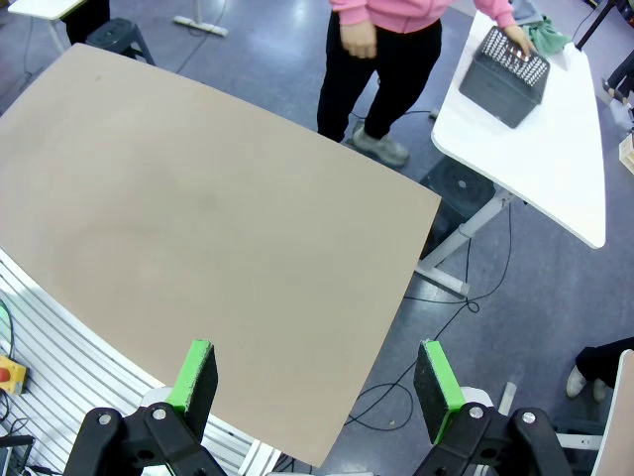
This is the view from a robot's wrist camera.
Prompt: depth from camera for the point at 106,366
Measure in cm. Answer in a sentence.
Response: Measured from the camera, the point at 106,366 is 66.3 cm away.

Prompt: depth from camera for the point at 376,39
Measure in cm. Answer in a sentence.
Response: Measured from the camera, the point at 376,39 is 102.5 cm away.

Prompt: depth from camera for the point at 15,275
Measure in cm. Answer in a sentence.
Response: Measured from the camera, the point at 15,275 is 69.5 cm away.

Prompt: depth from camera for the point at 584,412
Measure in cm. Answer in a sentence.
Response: Measured from the camera, the point at 584,412 is 146.9 cm away.

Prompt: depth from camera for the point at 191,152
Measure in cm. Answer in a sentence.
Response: Measured from the camera, the point at 191,152 is 72.2 cm away.

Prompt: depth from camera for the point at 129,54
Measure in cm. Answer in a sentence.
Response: Measured from the camera, the point at 129,54 is 172.5 cm away.

